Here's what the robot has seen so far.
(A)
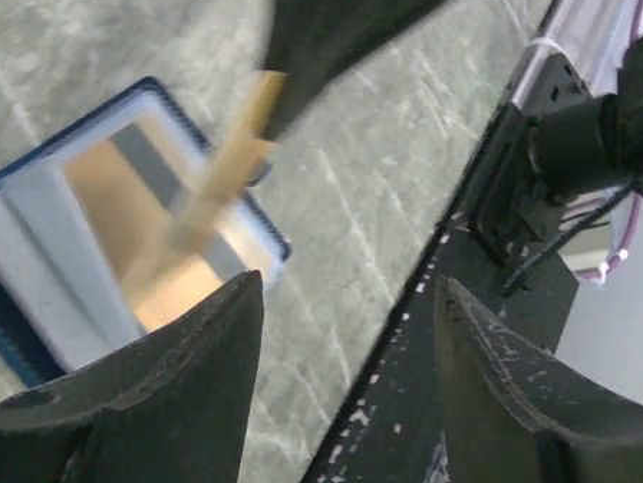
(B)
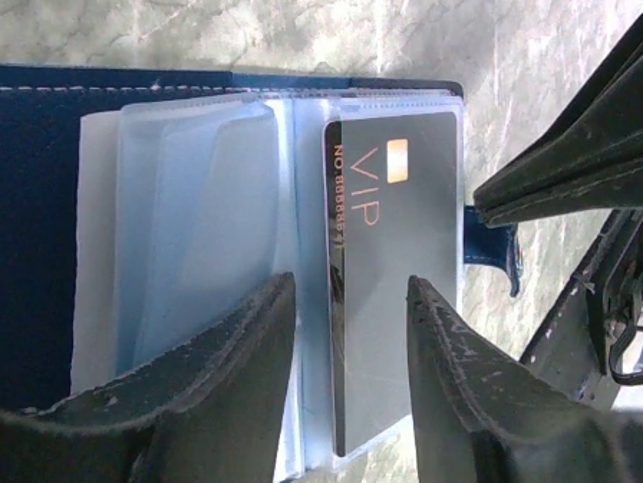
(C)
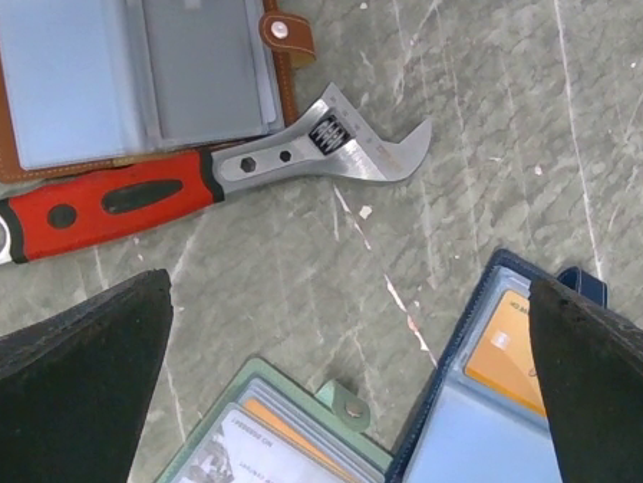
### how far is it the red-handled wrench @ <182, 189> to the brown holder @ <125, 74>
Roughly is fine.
3 inches.

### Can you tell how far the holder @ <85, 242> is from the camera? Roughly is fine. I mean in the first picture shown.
10 inches.

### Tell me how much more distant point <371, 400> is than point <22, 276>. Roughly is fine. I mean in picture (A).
3 inches.

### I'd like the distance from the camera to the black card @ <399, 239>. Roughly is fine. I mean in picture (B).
6 inches.

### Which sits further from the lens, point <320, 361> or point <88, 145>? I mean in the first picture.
Point <320, 361>.

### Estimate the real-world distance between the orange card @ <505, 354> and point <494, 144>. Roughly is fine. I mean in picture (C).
5 inches.

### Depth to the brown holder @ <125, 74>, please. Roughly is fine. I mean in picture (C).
13 inches.

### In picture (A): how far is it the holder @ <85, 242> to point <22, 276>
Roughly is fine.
1 inch.

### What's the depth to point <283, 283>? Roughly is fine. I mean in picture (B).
5 inches.

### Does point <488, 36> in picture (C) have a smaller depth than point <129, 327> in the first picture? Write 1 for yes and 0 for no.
0

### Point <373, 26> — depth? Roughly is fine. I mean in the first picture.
7 inches.

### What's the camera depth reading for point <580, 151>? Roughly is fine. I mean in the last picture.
15 inches.

